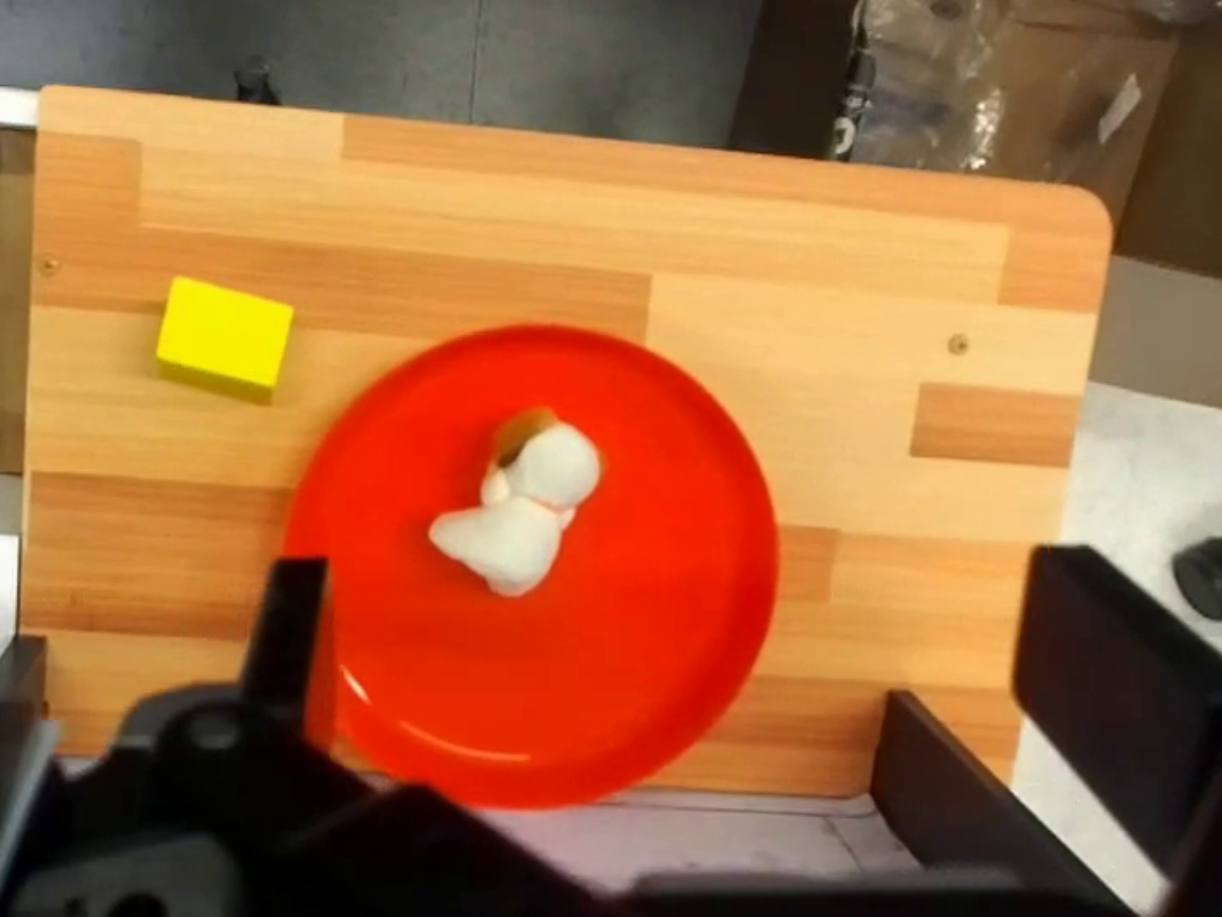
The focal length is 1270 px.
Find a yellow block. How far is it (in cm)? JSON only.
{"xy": [226, 332], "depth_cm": 42.7}
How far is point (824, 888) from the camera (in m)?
0.099
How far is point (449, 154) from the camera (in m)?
0.460
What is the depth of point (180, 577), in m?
0.481
